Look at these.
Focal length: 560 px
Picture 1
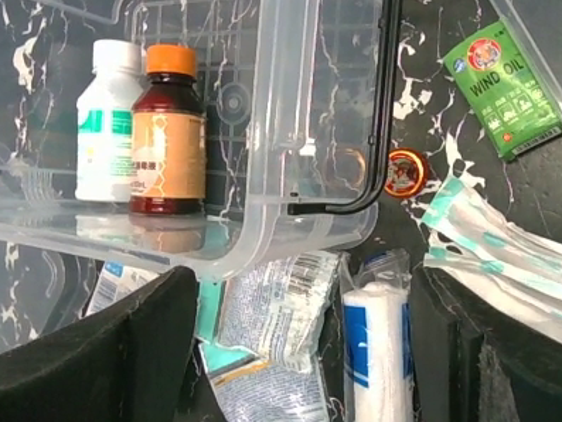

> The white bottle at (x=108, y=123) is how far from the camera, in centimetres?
34.4
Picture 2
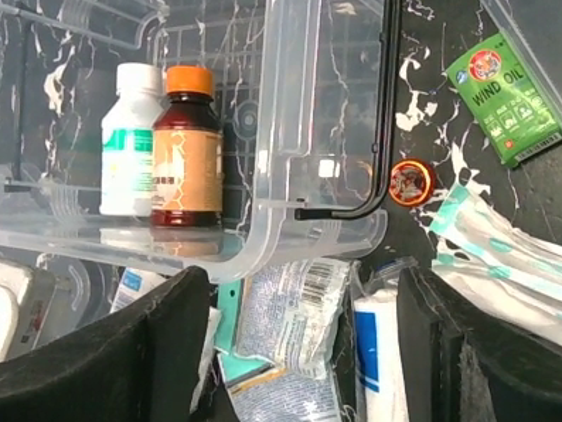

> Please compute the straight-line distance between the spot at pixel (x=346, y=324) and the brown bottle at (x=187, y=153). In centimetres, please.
13.7
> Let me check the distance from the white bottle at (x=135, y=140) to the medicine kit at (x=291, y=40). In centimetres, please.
18.6
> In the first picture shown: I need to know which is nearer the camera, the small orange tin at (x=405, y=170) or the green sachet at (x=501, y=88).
green sachet
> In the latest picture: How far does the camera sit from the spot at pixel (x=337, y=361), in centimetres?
32.3
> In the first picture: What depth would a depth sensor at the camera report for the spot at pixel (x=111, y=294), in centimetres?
38.6
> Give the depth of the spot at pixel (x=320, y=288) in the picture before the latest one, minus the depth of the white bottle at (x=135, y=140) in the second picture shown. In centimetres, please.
-5.9
